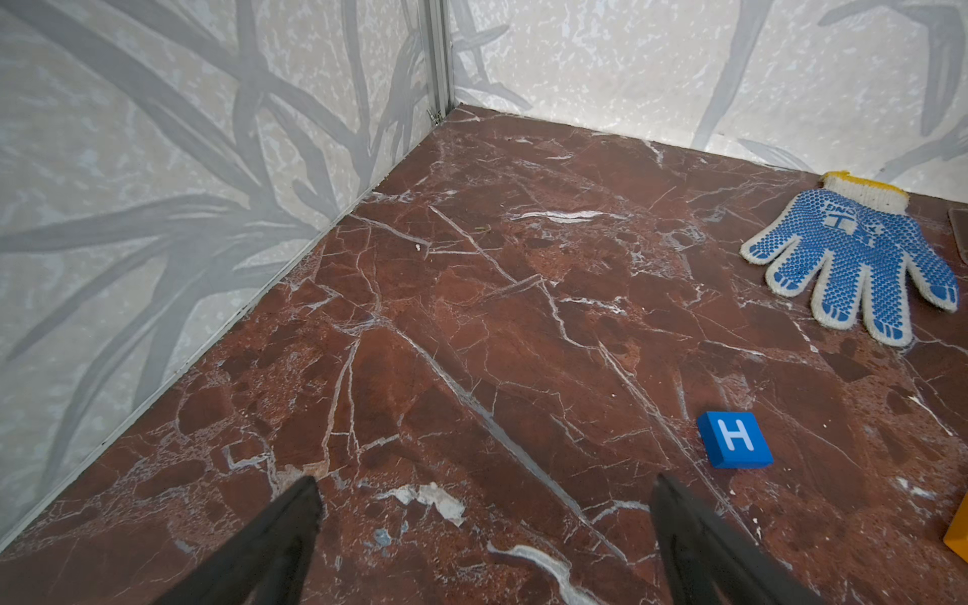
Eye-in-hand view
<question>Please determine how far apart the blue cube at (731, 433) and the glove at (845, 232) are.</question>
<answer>Straight line: 27.1 centimetres.</answer>
